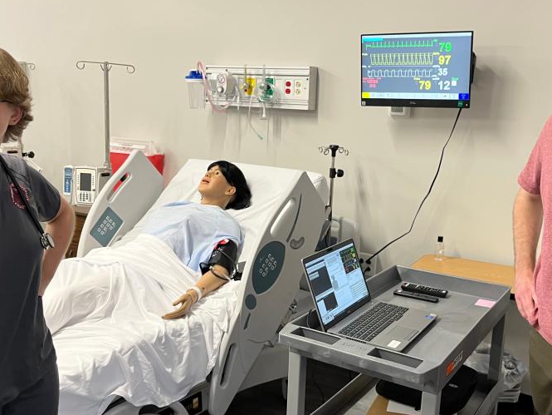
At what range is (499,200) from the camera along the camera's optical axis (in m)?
2.89

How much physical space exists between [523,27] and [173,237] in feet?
6.09

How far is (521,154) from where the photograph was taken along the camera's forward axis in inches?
111

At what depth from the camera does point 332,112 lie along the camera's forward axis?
328 cm

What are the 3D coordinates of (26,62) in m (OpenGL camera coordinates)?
(-1.82, 1.06, -4.50)

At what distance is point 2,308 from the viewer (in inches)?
50.6

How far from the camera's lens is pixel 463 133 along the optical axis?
2.93m

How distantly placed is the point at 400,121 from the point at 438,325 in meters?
1.62

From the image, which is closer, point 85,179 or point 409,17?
point 409,17

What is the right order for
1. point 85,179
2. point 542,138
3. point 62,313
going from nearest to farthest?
point 542,138, point 62,313, point 85,179

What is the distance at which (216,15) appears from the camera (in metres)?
3.58

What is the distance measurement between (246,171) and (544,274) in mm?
1834

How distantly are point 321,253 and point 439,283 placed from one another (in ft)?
1.78

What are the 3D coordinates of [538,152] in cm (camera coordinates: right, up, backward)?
(74, 15, -167)

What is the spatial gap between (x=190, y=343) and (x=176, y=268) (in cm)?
46

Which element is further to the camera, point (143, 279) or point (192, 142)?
point (192, 142)

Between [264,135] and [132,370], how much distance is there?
1908 mm

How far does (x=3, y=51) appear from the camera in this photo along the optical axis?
131 cm

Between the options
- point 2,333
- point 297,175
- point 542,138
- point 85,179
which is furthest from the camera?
point 85,179

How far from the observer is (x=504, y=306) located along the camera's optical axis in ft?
6.13

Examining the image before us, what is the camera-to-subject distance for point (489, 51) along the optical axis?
2814 mm

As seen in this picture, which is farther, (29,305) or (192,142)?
(192,142)

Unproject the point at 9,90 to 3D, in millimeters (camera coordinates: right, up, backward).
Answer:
(-550, 242, -1270)
